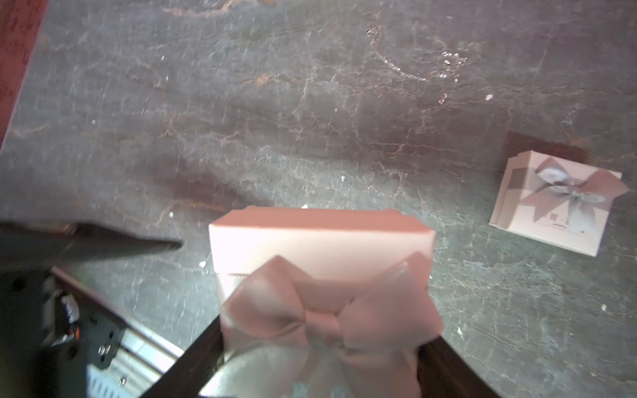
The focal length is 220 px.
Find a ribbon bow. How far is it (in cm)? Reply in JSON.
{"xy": [370, 321], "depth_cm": 6.7}
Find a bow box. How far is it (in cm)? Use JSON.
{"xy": [554, 202], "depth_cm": 20.5}
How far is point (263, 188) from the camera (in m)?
0.29
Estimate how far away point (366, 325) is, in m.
0.07
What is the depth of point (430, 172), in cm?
25.9
